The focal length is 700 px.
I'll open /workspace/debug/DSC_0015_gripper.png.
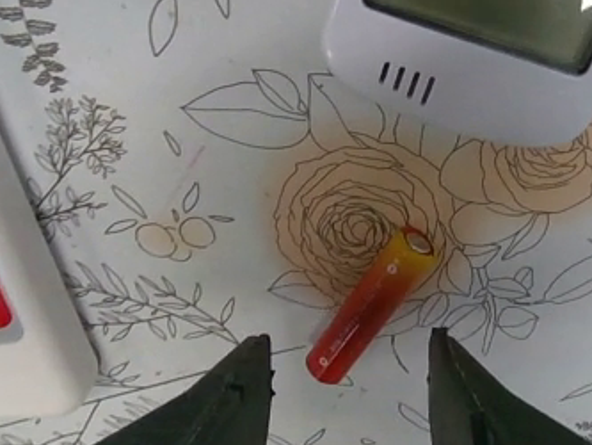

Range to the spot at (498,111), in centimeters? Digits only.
11.1

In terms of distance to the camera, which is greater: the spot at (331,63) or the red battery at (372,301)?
red battery at (372,301)

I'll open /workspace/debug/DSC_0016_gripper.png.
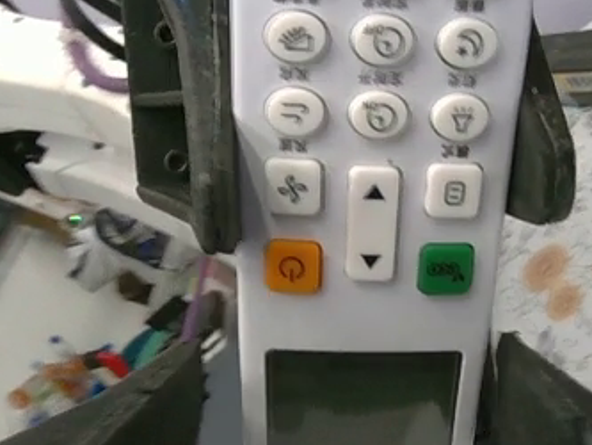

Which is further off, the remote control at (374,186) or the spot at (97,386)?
spot at (97,386)

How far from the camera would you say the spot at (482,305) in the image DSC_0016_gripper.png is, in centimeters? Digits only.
12.1

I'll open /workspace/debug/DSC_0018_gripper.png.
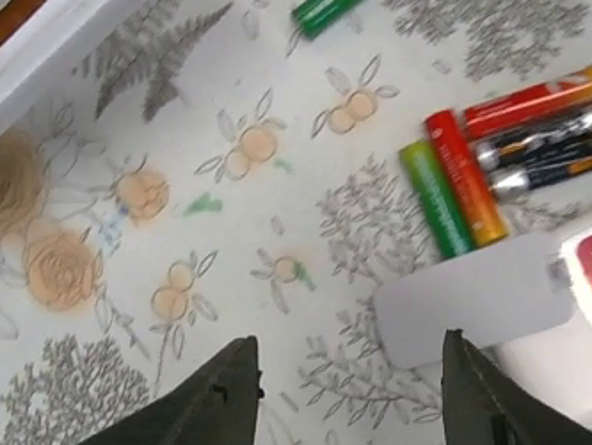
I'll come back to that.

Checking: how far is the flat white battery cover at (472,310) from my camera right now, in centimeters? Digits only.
19.9

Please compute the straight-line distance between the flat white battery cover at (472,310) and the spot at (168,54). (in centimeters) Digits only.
13.5

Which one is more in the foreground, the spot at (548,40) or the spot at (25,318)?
spot at (548,40)

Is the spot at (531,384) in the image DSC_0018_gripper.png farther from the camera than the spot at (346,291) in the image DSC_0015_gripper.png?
yes

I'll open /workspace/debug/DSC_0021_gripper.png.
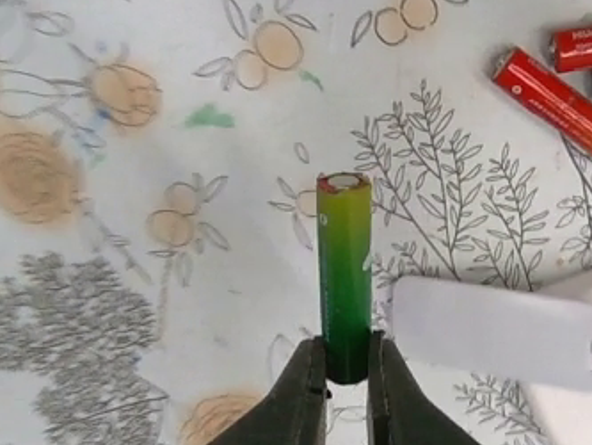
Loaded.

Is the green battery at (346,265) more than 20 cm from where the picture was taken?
no

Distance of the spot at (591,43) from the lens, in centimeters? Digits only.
16.1

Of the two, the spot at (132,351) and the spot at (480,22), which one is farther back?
spot at (132,351)

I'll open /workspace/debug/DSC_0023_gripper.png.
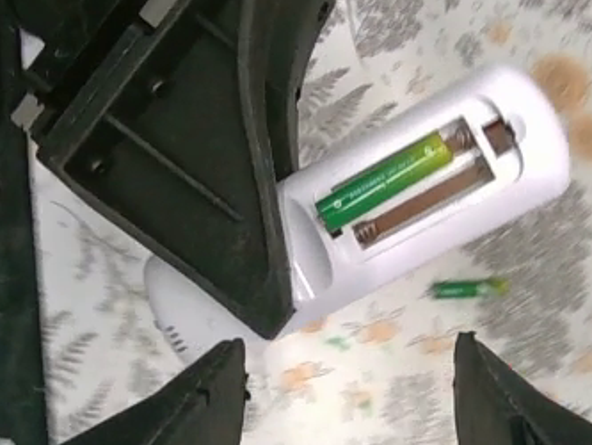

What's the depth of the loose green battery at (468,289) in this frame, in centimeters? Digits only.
41.3

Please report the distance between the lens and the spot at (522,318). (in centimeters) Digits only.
41.8

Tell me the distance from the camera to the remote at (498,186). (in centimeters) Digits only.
20.0

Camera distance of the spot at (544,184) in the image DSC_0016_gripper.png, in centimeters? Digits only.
10.7

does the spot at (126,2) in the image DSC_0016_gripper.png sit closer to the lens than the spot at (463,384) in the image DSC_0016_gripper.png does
no

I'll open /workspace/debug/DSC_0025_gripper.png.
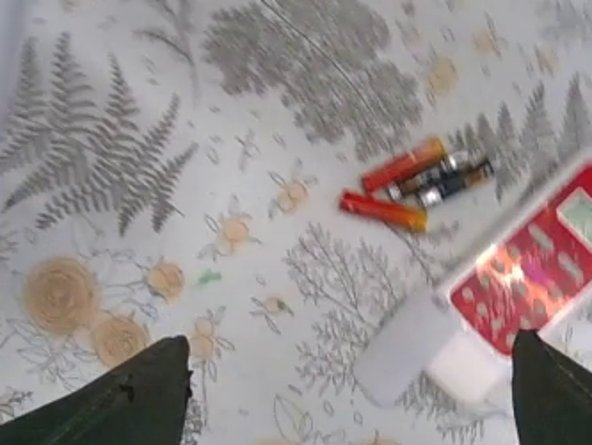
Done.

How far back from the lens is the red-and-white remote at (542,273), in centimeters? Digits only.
31.1

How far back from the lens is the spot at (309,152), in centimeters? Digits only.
35.7

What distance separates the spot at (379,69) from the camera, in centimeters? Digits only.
35.6

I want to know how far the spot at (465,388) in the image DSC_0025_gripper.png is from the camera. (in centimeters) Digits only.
31.2

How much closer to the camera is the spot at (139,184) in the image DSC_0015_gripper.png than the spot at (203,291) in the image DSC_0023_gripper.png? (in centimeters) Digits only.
6.8

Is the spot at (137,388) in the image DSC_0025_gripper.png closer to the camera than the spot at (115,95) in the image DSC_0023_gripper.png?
yes

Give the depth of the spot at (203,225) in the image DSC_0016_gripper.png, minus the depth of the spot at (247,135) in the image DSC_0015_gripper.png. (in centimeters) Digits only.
-3.9

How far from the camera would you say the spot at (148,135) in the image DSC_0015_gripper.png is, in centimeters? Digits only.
15.0

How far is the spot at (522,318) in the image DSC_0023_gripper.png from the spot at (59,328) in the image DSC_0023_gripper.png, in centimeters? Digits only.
27.6

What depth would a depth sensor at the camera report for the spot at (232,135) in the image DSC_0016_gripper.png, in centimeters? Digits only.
11.0

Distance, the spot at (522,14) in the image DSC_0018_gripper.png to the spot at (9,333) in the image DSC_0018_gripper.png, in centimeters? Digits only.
20.3

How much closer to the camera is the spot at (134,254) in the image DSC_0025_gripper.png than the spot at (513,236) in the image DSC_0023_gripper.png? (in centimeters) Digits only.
6.1

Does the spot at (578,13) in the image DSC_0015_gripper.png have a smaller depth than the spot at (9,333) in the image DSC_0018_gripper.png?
yes

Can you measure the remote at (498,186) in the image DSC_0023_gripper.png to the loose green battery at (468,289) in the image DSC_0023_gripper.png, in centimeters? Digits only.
22.3

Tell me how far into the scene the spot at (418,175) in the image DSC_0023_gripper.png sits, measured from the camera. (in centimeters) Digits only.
20.5

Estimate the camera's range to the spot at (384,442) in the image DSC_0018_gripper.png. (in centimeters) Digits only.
21.3

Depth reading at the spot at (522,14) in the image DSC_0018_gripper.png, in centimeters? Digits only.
21.8

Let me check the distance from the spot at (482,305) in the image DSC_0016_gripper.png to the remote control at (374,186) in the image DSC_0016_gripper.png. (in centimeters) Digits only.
3.0

